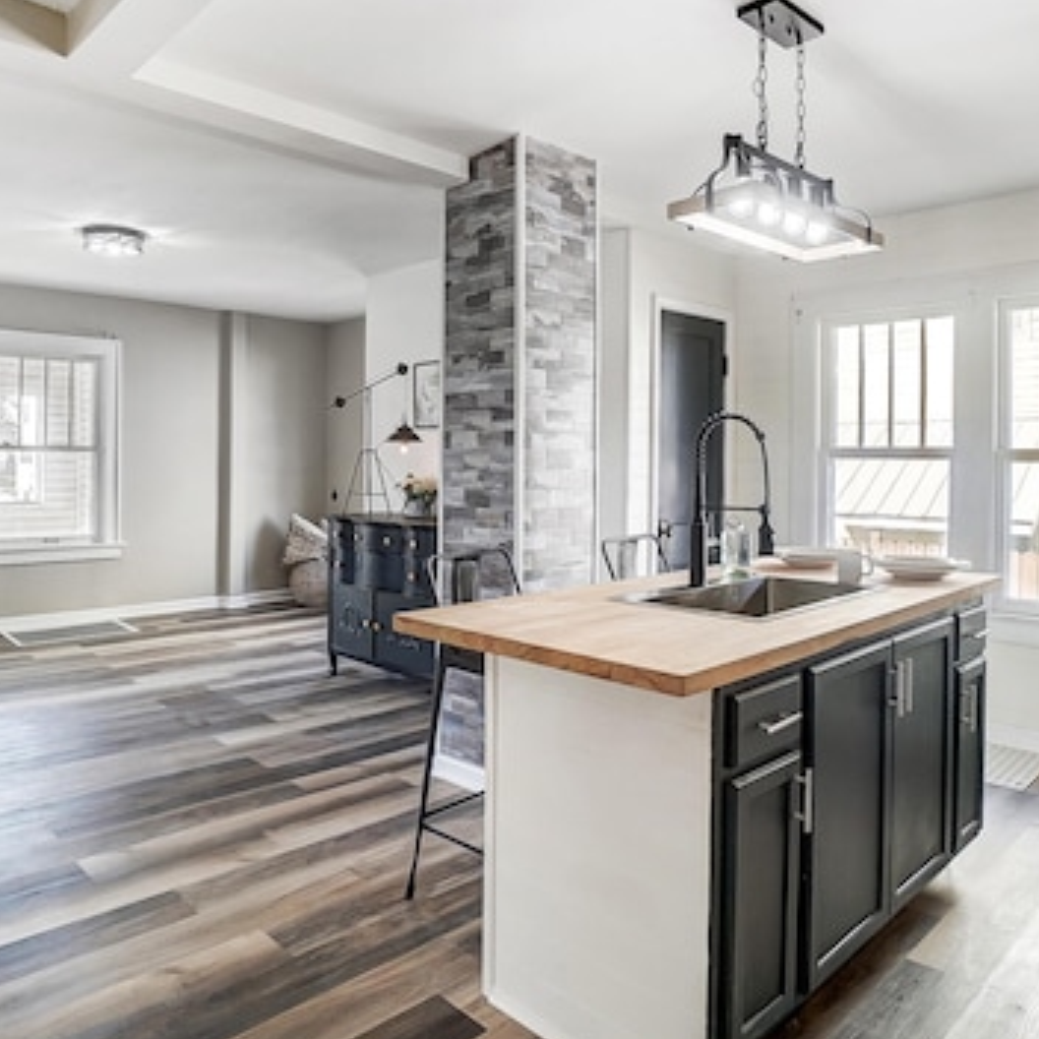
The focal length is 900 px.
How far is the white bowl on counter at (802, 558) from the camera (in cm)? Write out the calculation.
Edge pixels: (775, 557), (836, 559)
True size ≈ 20.8 cm
Size in pixels = √((836 - 775)² + (559 - 557)²) = 61 px
Distance = focal length × true size / size in pixels = 900 × 20.8 / 61 = 306.9 cm
